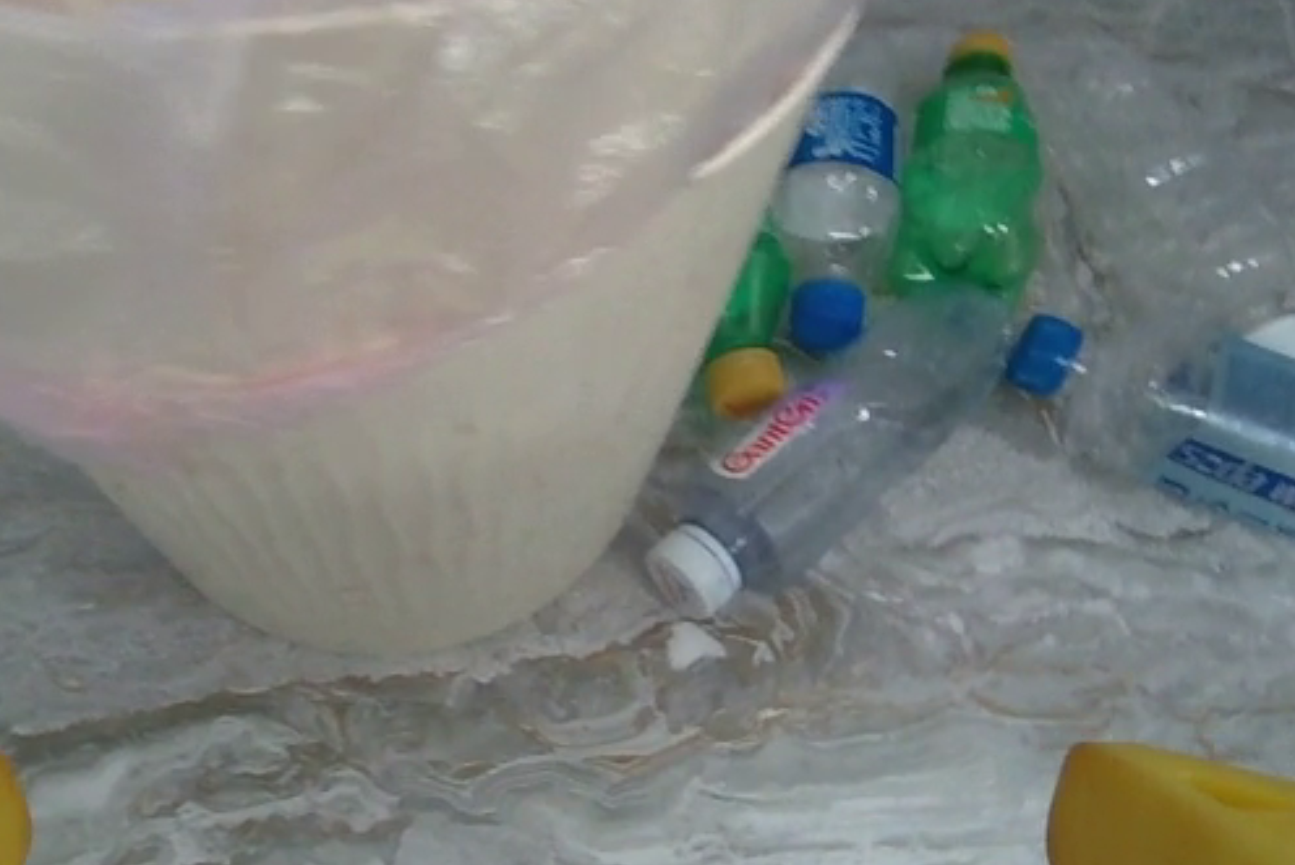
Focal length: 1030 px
What's the minimum gripper opening that fits around the white cap at <695, 576> (cm)? Digits only. 3.2
Say how far the red label at <805, 406> is from the white cap at <695, 576>. (in cm) Digits only. 7.9
